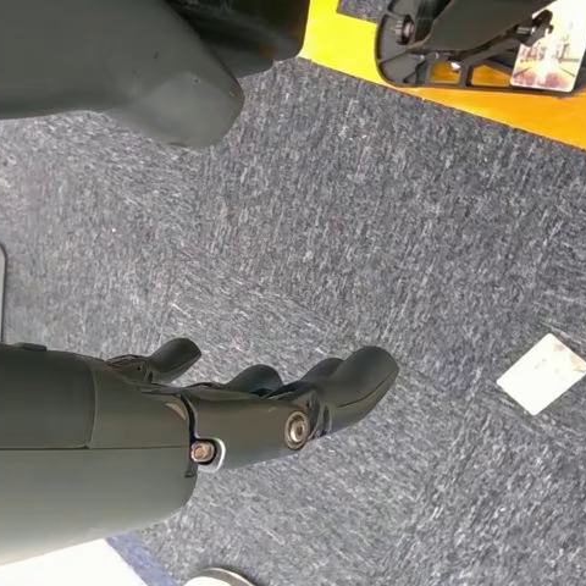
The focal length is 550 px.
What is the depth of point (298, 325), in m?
0.750
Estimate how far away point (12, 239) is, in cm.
119.3
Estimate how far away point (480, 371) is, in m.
0.604
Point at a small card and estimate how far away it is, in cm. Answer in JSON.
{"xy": [542, 372], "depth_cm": 56.2}
